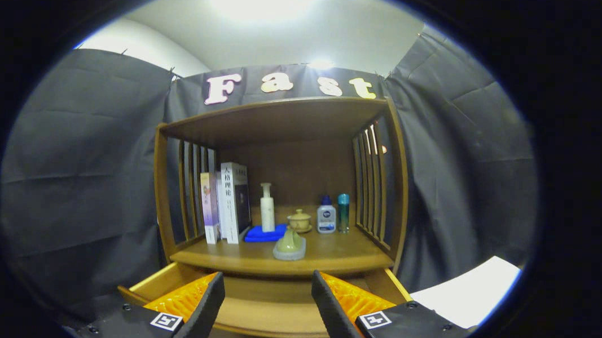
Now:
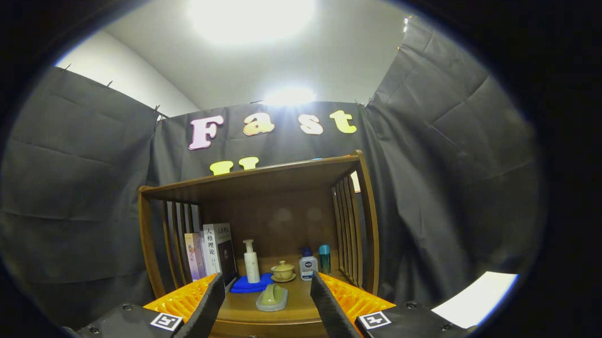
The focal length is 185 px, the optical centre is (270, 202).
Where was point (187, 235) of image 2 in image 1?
[203, 175]
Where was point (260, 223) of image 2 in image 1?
[278, 171]
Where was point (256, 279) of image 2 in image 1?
[271, 228]
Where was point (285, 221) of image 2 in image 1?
[304, 170]
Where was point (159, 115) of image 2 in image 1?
[174, 75]
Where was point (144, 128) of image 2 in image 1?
[159, 86]
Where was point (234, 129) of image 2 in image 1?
[252, 86]
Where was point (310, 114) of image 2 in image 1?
[329, 77]
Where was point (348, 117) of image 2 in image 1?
[368, 85]
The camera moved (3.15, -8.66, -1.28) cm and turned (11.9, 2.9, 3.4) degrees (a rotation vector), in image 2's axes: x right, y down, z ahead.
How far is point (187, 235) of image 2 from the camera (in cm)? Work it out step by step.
Same point in image 1: (203, 175)
Lens distortion: too large to triangulate
Depth by eye ≈ 52.0 cm
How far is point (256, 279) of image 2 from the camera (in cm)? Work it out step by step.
Same point in image 1: (271, 228)
Lens distortion: too large to triangulate
Depth by eye ≈ 57.9 cm
